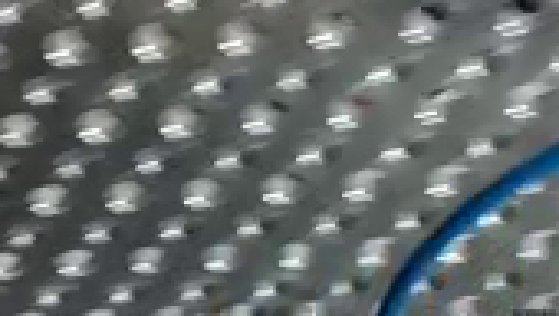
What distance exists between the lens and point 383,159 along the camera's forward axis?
23.0 cm

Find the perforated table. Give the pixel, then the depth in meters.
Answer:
[14,149], 0.249 meters

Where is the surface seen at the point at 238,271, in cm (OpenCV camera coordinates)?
(-1.1, 2.9, 25.6)

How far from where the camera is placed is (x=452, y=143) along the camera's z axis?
22.4 centimetres

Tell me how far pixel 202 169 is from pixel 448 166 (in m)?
0.059

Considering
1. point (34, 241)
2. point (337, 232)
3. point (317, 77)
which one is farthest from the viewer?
point (34, 241)

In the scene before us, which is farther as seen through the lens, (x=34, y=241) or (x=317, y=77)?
(x=34, y=241)

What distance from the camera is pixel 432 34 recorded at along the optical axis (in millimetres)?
211

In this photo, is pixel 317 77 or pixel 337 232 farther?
pixel 337 232

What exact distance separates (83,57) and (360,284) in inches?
3.40

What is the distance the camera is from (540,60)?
210 mm

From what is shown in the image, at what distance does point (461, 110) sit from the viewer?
220 mm

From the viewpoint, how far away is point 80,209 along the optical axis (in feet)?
0.837

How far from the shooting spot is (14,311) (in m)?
0.279

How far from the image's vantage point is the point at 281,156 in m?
0.235

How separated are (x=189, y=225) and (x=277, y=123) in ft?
0.130

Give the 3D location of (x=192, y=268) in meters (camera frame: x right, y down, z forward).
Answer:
(-0.023, 0.029, 0.259)

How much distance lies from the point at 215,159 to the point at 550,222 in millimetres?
81
